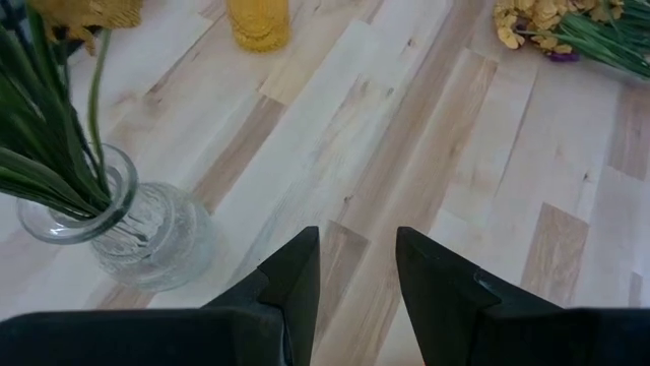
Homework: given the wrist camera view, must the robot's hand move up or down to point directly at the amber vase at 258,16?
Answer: up
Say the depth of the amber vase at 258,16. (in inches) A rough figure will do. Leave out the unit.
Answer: 13
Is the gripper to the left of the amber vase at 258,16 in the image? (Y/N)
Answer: N
